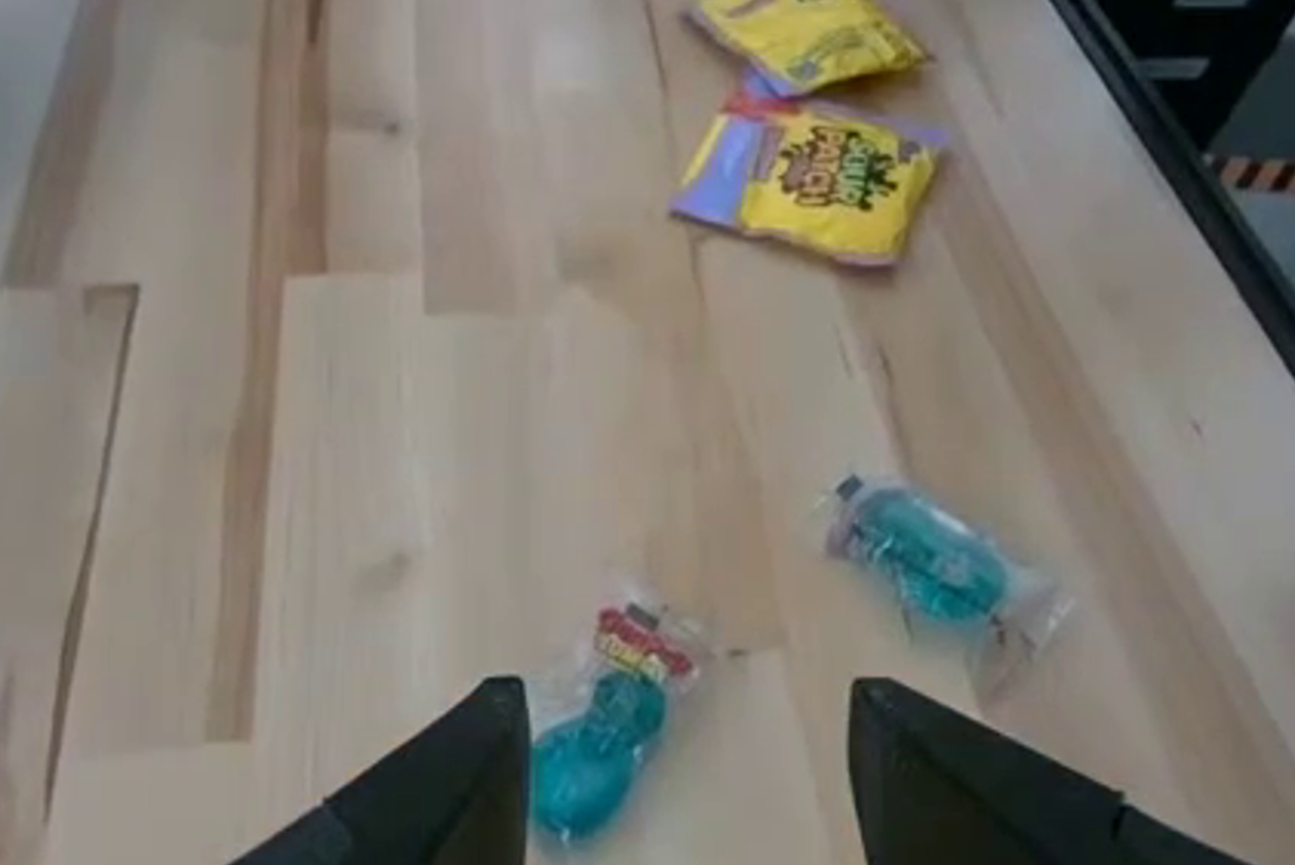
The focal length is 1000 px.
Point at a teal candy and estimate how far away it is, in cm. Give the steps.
Position in the image: (589, 755)
Opposite edges: (550, 829), (630, 676)
Span in the image = sqrt((630 - 550)^2 + (829 - 676)^2) = 173 px
Physical span: about 4.0 cm
Distance from the camera = focal length * physical span / span in the image = 1000 * 4.0 / 173 = 23.1 cm
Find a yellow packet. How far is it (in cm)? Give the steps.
Position in the image: (856, 41)
Opposite edges: (715, 38), (912, 38)
Span in the image = 912 - 715 = 197 px
Physical span: about 7.8 cm
Distance from the camera = focal length * physical span / span in the image = 1000 * 7.8 / 197 = 39.6 cm
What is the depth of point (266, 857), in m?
0.067
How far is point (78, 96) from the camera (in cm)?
35.8
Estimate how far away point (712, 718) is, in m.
0.243
